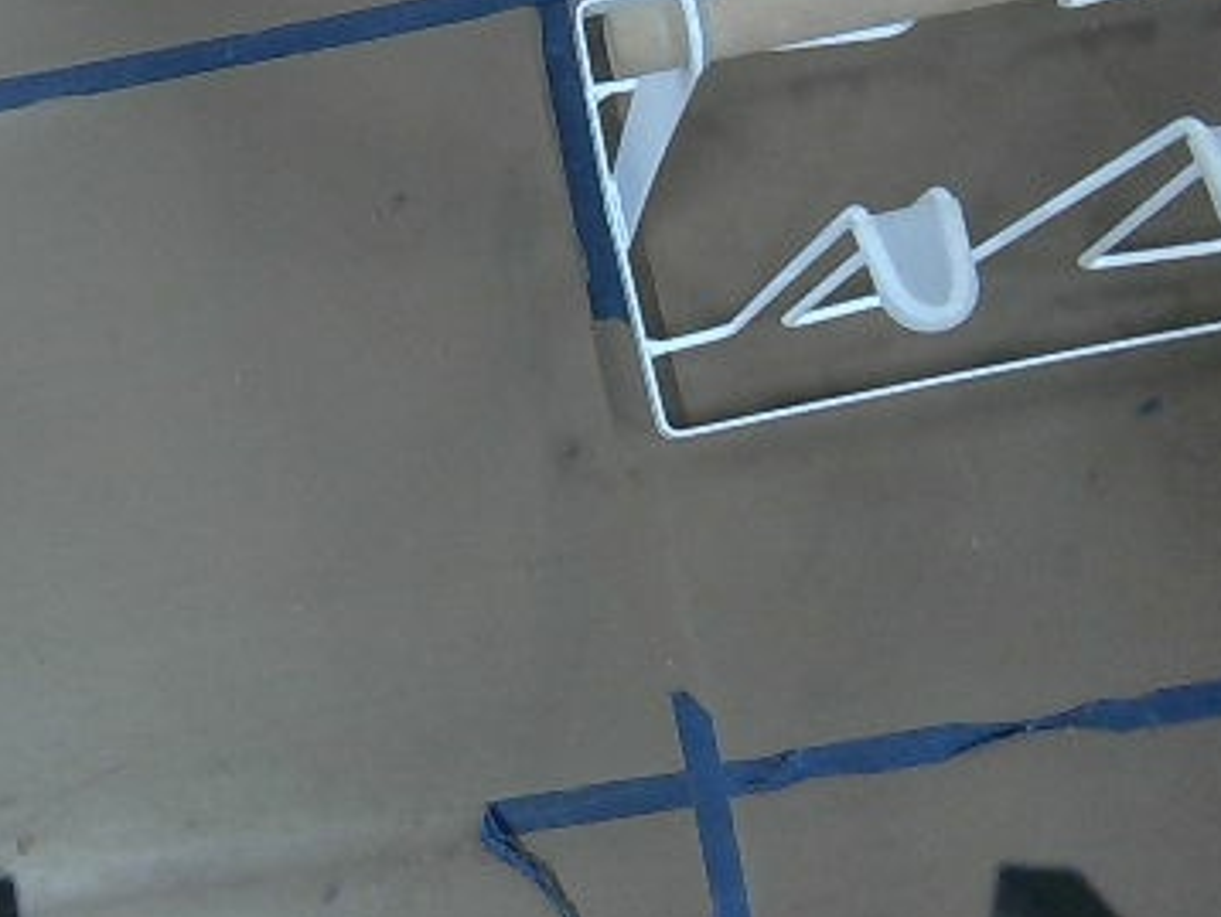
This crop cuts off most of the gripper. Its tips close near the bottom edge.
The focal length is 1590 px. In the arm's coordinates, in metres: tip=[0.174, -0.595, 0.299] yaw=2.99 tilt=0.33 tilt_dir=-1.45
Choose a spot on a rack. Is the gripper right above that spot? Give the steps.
Rack: pixel (929, 260)
Spot straight below the gripper: (527, 753)
Offset right in the picture ≈ 0.082 m
Offset up in the picture ≈ 0.099 m
Picture right, in the arm's axes = (cos(yaw), sin(yaw)) = (cos(2.99), sin(2.99)) = (-0.989, 0.151)
Picture up, in the arm's axes = (-sin(yaw), cos(yaw)) = (-0.151, -0.989)
Move = offset right * picture right + offset up * picture up = 0.082 * (-0.989, 0.151) + 0.099 * (-0.151, -0.989) = (-0.096, -0.086) m
Target = tip + move = (0.174, -0.595) + (-0.096, -0.086) = (0.078, -0.681) m
Distance to move = sqrt((-0.096)^2 + (-0.086)^2) = 0.129 m
Lined up (within 0.02 m)? 0.129 >= 0.02, so no
